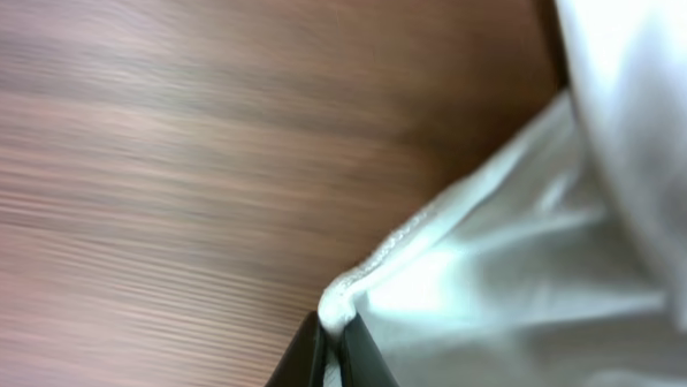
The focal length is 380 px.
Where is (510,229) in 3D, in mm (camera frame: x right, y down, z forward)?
(44, 10, 100)

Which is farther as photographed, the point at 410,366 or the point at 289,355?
the point at 410,366

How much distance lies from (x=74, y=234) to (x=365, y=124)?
86 mm

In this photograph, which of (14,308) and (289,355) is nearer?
(289,355)

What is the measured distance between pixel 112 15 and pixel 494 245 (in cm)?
11.5

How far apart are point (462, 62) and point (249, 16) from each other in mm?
55

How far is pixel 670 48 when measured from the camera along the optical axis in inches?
3.68

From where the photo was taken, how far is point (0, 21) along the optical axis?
0.302 ft

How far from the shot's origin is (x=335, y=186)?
0.101 m

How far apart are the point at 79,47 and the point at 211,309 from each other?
0.077 meters

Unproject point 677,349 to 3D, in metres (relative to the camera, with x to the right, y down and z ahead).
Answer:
(0.095, 0.044, 0.106)

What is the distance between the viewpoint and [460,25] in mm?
95

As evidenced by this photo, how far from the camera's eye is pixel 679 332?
106 mm

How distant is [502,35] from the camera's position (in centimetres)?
9.5

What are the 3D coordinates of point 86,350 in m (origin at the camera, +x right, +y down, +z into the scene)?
(-0.076, 0.046, 0.107)

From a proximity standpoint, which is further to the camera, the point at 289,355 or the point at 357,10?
the point at 357,10

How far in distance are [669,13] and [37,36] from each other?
15.7cm

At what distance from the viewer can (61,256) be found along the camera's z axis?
0.335 feet

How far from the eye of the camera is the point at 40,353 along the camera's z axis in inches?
4.20

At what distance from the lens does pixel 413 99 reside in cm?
9.8

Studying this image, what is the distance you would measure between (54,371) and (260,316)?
65mm
